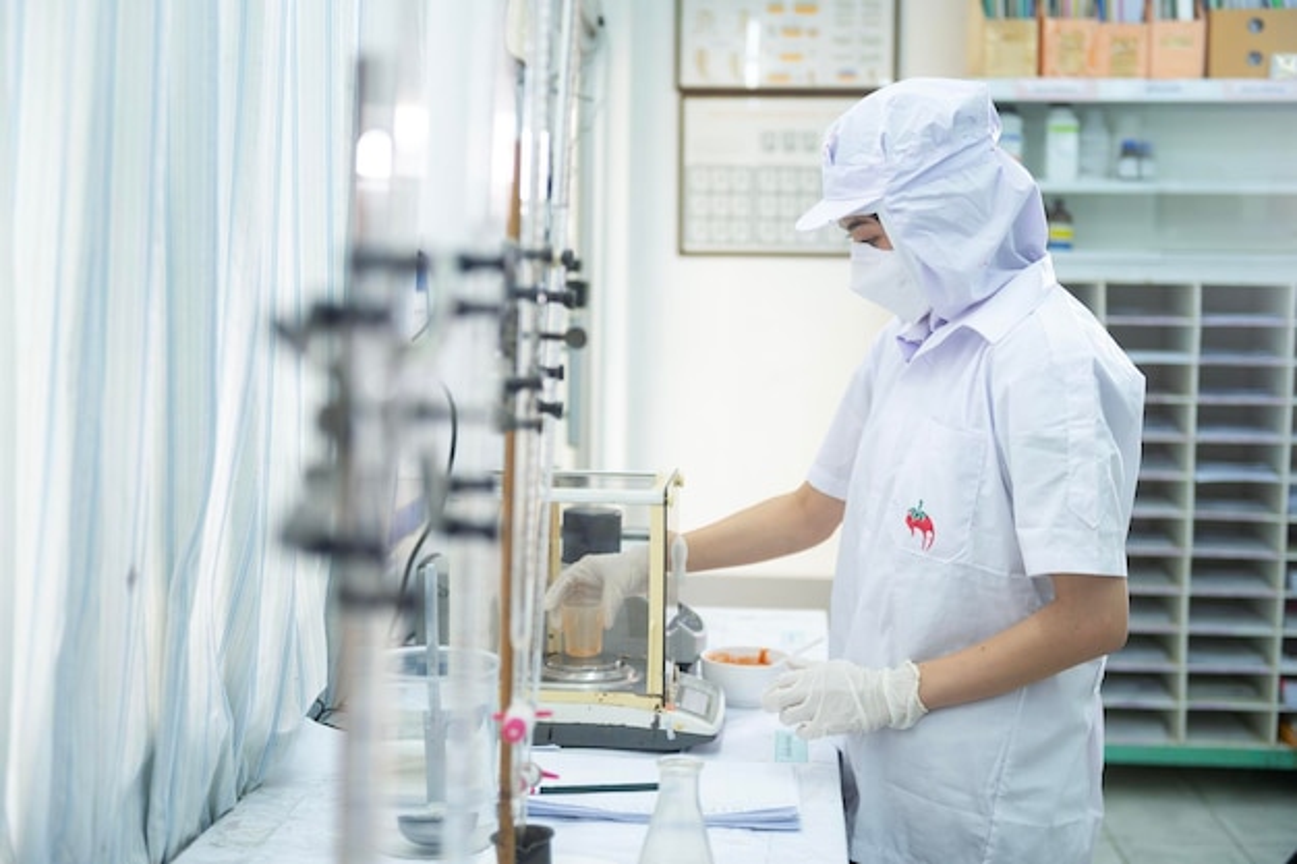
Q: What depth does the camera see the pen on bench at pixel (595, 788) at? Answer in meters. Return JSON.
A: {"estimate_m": 2.495}
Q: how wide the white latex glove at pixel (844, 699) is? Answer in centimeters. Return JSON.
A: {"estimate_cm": 8.8}
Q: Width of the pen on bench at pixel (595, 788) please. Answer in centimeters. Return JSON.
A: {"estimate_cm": 1.0}
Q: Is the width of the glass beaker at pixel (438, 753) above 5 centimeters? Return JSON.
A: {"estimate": true}
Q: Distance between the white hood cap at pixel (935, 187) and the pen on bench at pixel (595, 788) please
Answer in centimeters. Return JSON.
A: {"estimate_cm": 85.3}
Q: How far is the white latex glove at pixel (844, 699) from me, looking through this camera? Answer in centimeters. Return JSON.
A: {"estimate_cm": 258.4}
